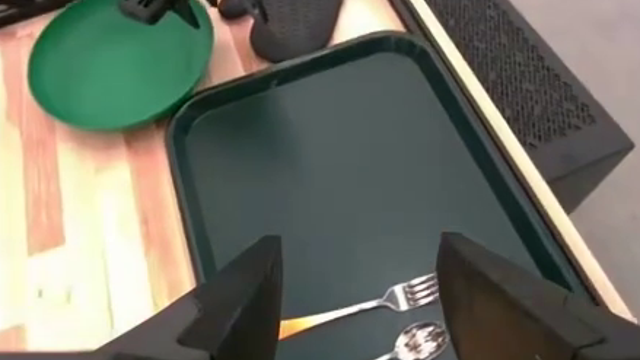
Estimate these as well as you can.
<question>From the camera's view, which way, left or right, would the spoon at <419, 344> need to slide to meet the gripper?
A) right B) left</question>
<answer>B) left</answer>
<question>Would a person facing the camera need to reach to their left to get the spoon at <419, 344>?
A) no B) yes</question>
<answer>B) yes</answer>
